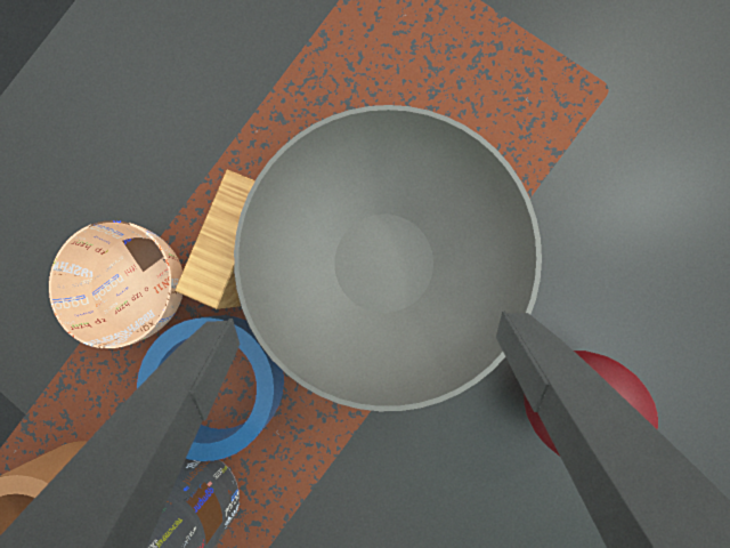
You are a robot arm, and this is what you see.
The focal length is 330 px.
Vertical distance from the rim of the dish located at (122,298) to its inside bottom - 26 mm
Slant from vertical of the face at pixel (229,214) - 90 deg
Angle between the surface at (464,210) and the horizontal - 43 deg
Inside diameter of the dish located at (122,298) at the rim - 89 mm
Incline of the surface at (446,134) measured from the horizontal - 78 deg
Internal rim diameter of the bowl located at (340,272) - 174 mm
